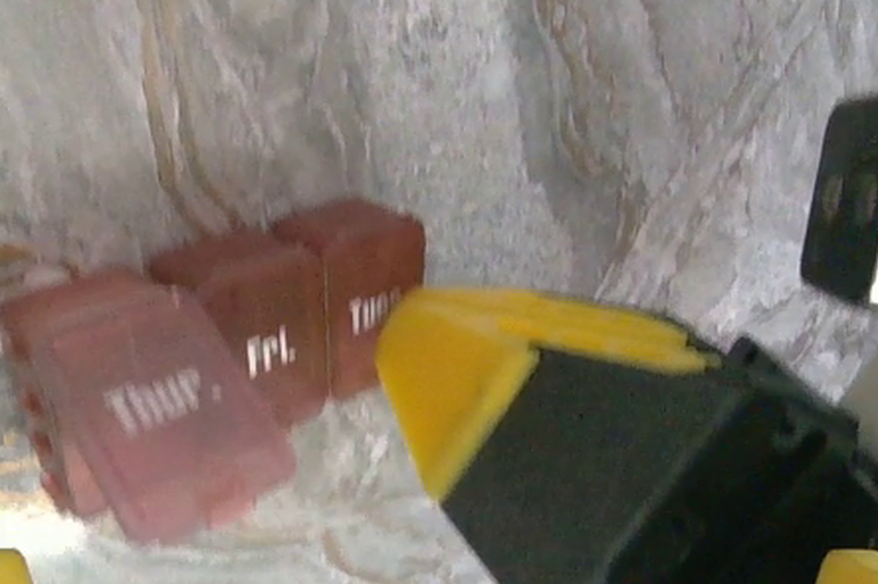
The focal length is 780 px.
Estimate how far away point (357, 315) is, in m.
0.17
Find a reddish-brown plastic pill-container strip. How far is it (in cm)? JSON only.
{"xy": [256, 282], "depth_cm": 14.5}
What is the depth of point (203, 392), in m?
0.12
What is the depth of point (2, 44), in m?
0.12
